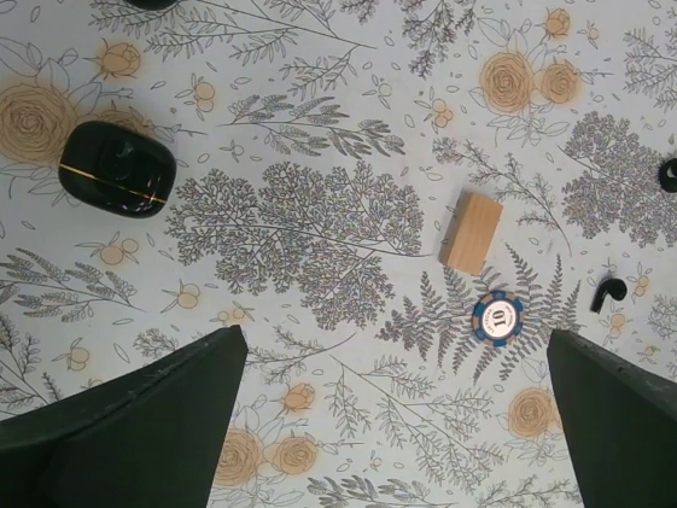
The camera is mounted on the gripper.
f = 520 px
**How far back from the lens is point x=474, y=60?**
334 mm

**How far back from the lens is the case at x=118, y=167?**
283 mm

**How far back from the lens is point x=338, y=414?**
343 mm

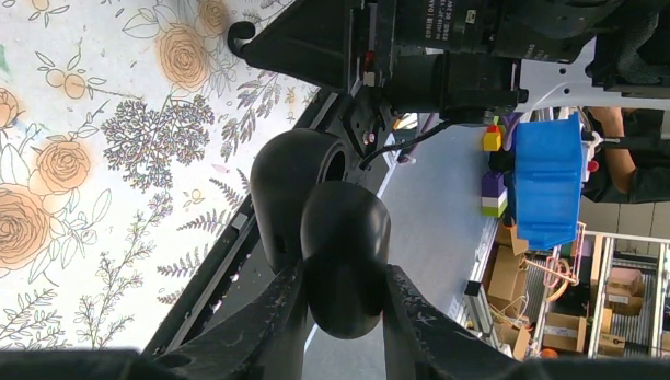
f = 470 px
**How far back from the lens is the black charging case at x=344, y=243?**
115 mm

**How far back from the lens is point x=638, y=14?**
227 mm

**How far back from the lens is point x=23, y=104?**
237 mm

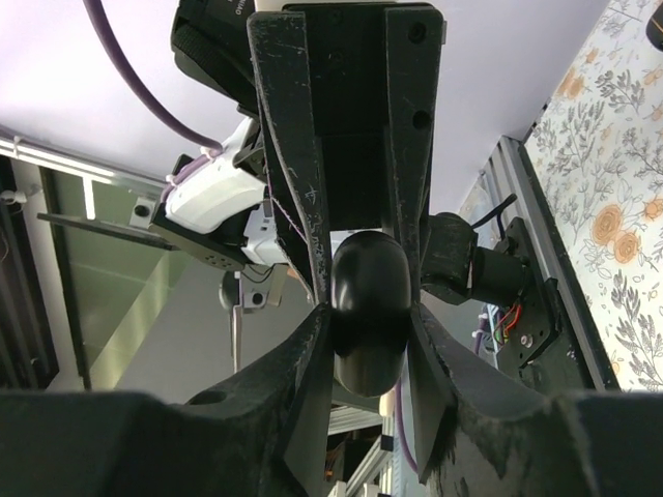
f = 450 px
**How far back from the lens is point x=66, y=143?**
856 mm

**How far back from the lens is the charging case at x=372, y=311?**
123 mm

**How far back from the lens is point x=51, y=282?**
3397 mm

